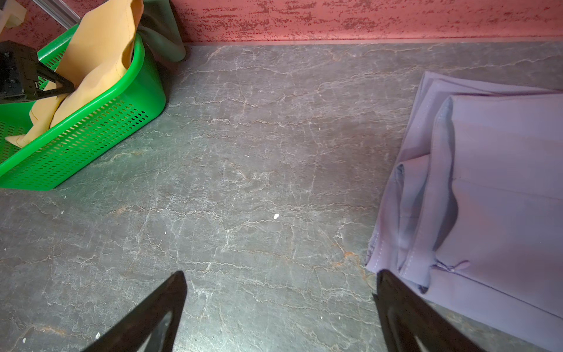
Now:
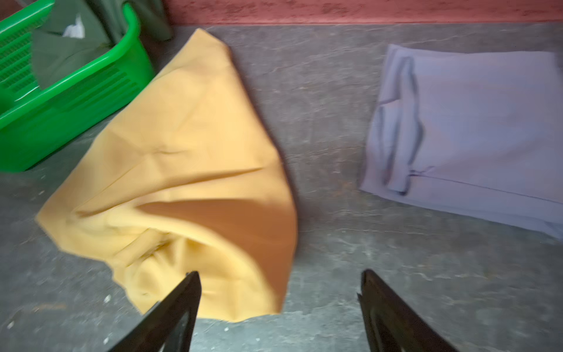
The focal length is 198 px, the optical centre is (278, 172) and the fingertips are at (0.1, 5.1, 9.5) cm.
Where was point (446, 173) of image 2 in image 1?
[485, 275]
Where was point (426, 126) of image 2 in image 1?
[459, 201]
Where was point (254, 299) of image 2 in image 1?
out of view
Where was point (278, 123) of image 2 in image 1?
[279, 165]
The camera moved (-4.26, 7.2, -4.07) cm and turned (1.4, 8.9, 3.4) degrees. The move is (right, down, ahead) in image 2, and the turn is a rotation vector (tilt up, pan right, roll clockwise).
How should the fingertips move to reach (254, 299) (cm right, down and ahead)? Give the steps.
Match in image 1: out of view, so can't triangulate
Depth by eye ~ 16.4 cm
Right of the camera ~ -2.0 cm
Down from the camera ~ 9.8 cm
From the fingertips = (right, down, depth) - fingertips = (-2.0, 9.8, 16.4) - (0.1, 5.1, 9.5) = (-2.1, 4.7, 6.9) cm
Between the fingers? no
